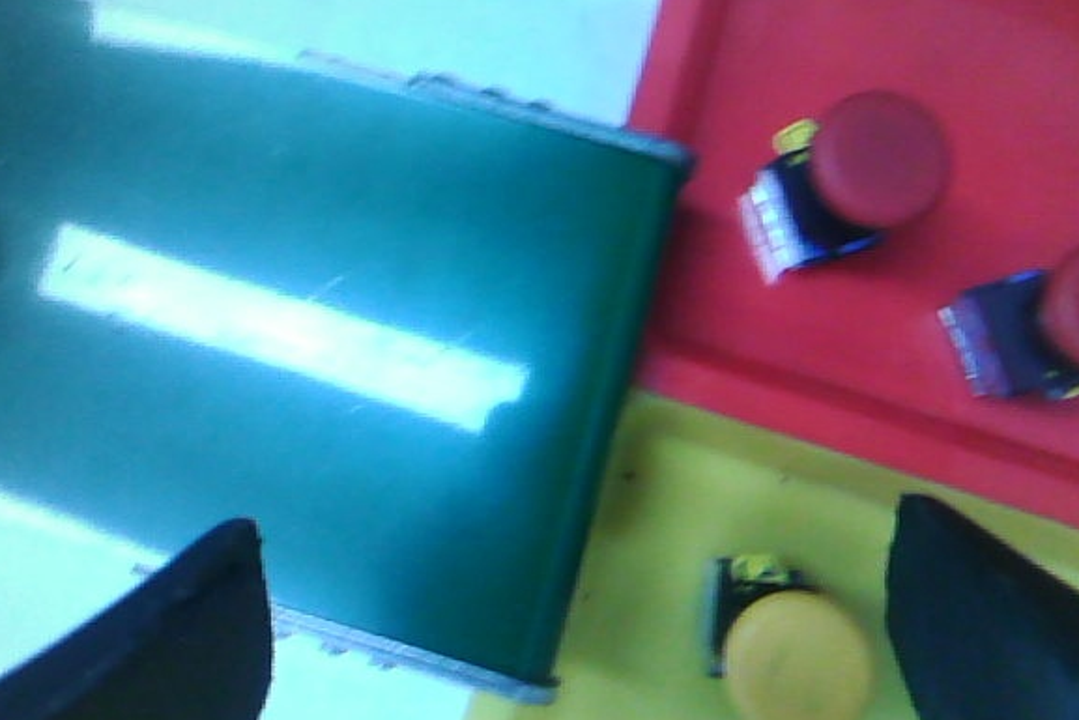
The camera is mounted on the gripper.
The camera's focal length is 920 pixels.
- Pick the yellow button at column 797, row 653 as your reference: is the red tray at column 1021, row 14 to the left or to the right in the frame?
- Right
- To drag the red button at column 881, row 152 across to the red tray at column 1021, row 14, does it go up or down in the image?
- Up
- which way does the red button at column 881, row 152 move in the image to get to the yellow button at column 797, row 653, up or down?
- Down
